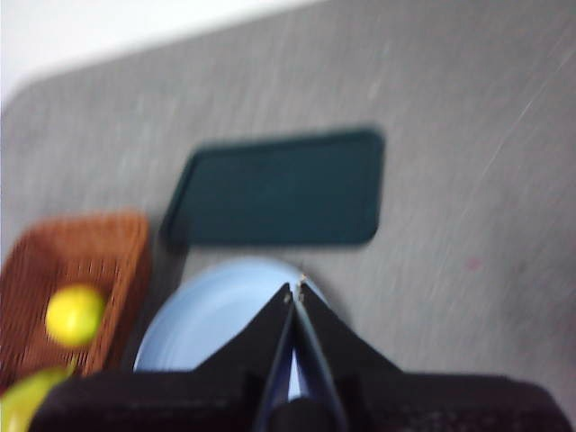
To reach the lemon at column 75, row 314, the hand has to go left.
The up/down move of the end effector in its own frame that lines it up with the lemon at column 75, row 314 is 0.175 m down.
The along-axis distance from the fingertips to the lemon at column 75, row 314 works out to 0.250 m.
